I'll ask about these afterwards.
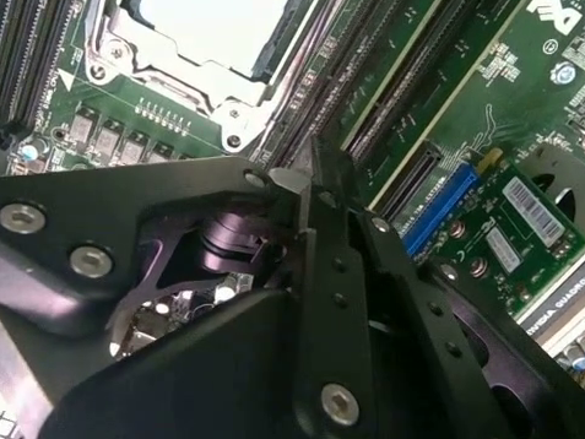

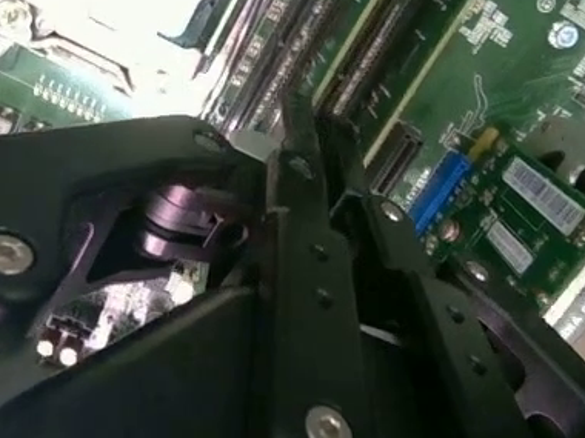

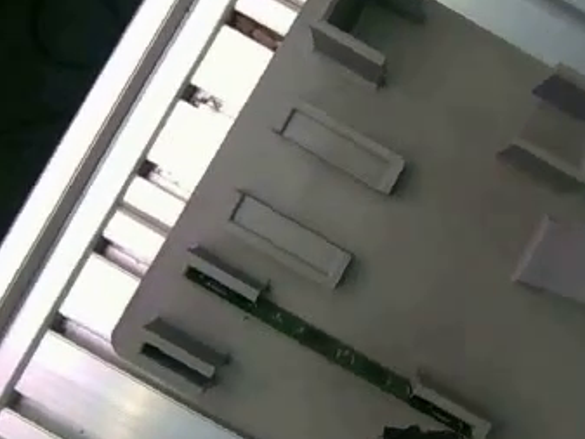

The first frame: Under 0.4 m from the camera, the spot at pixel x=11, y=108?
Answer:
Yes
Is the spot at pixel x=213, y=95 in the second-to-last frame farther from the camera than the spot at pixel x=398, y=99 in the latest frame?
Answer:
No
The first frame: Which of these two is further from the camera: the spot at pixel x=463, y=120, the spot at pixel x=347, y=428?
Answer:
spot at pixel x=463, y=120
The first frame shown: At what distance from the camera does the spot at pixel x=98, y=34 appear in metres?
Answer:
0.166
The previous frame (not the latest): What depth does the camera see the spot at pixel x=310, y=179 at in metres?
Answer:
0.125
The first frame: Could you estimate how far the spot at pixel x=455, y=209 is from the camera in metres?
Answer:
0.189
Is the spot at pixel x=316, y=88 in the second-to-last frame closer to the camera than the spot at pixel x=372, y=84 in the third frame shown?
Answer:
Yes
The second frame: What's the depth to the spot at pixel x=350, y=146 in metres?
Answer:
0.151
